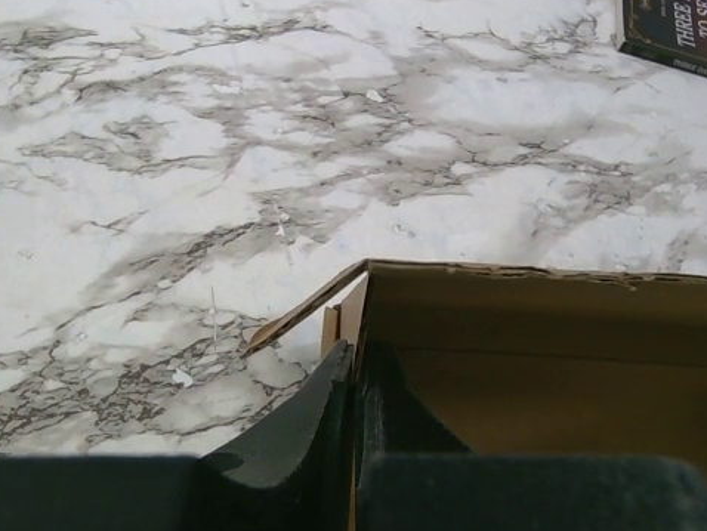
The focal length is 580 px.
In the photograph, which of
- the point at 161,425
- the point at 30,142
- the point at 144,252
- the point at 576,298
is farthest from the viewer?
the point at 30,142

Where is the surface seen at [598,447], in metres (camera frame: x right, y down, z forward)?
(0.105, 0.078, 0.239)

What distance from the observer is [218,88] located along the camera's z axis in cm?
34.3

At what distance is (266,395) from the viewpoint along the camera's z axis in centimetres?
24.0

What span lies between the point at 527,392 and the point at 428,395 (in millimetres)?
44

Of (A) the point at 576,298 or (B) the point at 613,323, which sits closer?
(A) the point at 576,298

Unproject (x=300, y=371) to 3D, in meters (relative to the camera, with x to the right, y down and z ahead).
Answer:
(-0.022, 0.045, 0.247)

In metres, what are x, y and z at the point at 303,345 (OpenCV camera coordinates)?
(-0.021, 0.035, 0.254)

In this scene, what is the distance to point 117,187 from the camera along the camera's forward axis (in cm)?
29.3

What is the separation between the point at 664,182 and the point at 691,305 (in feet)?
0.60

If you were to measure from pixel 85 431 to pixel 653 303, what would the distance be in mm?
211

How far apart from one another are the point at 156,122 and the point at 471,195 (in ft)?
0.57

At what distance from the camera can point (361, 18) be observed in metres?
0.40

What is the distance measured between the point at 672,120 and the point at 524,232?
16.4 centimetres

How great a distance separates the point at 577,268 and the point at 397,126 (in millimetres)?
131

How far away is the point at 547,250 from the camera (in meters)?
0.30

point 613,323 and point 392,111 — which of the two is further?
point 392,111

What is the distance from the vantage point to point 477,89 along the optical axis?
0.37 metres

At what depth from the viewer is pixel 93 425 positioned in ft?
0.74

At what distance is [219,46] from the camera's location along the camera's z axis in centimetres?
36.4

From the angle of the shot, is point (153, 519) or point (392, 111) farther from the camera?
point (392, 111)

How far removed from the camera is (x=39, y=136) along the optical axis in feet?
1.00

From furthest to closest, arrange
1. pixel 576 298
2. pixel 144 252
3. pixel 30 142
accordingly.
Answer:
pixel 30 142 > pixel 144 252 > pixel 576 298
